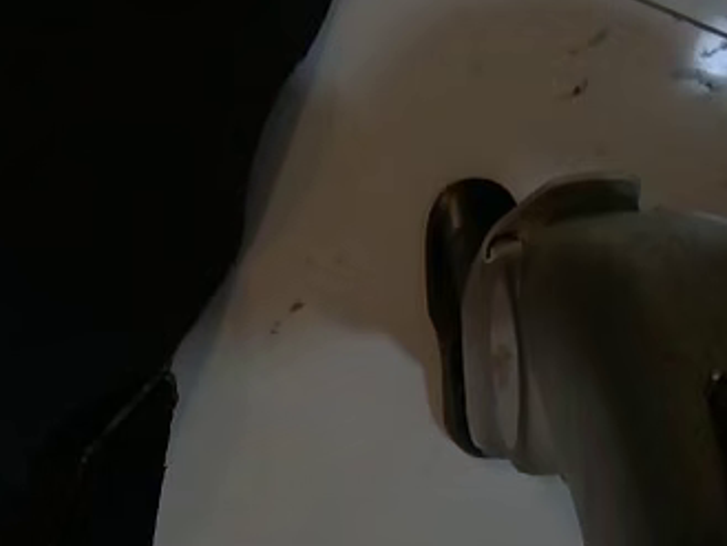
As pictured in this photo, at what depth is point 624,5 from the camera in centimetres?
59.6

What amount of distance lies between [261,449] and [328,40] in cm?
28.2

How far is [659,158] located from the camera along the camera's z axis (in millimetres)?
607

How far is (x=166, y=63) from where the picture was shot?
56.7 centimetres

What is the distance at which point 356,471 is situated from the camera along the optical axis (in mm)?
624

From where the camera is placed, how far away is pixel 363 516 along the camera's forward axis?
628mm

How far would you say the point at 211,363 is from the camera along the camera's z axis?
0.608m

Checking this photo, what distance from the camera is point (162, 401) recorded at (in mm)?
105

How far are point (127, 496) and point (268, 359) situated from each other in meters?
0.523

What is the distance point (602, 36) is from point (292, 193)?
234 millimetres

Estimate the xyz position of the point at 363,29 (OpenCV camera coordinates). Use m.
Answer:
(0.001, -0.160, 0.588)

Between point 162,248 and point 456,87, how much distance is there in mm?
221

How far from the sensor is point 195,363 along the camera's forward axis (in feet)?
1.993

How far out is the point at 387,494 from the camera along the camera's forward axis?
62.6cm

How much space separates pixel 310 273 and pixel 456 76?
164 mm

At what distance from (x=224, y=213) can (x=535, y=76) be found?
0.227m

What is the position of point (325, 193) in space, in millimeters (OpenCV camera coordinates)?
(-25, -53, 598)

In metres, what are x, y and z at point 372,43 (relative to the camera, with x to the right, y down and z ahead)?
(0.006, -0.151, 0.588)
